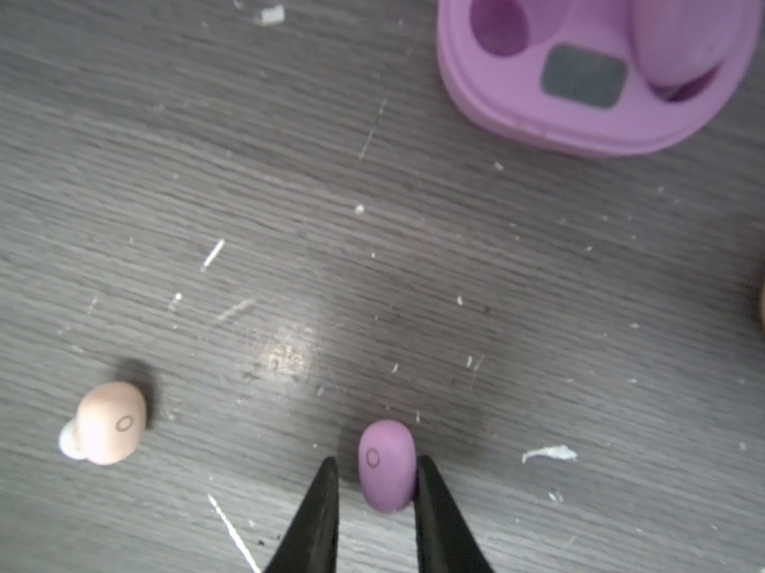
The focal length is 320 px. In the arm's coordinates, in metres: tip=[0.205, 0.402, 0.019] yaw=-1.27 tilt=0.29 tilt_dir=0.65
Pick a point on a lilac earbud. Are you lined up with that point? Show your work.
Lilac earbud: at (387, 466)
Spot straight below the gripper: (374, 473)
Offset right in the image ≈ 0.004 m
Offset up in the image ≈ 0.006 m
Image right, in the arm's axes = (cos(yaw), sin(yaw)) = (cos(-1.27), sin(-1.27)) = (0.296, -0.955)
Image up, in the arm's axes = (-sin(yaw), cos(yaw)) = (0.955, 0.296)
Move = offset right × image right + offset up × image up = 0.004 × (0.296, -0.955) + 0.006 × (0.955, 0.296) = (0.007, -0.002) m
New position = tip + move = (0.205, 0.402) + (0.007, -0.002) = (0.212, 0.400) m
Length of the move = √(0.007² + (-0.002)²) = 0.007 m
Lined up (within 0.02 m)? 0.007 < 0.02, so yes
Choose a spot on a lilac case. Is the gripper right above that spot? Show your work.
Lilac case: at (486, 118)
Spot straight below the gripper: (374, 473)
Offset right in the image ≈ 0.025 m
Offset up in the image ≈ 0.088 m
Image right, in the arm's axes = (cos(yaw), sin(yaw)) = (cos(-1.27), sin(-1.27)) = (0.296, -0.955)
Image up, in the arm's axes = (-sin(yaw), cos(yaw)) = (0.955, 0.296)
Move = offset right × image right + offset up × image up = 0.025 × (0.296, -0.955) + 0.088 × (0.955, 0.296) = (0.091, 0.002) m
New position = tip + move = (0.205, 0.402) + (0.091, 0.002) = (0.296, 0.404) m
Length of the move = √(0.091² + 0.002²) = 0.091 m
Lined up (within 0.02 m)? 0.091 ≥ 0.02, so no
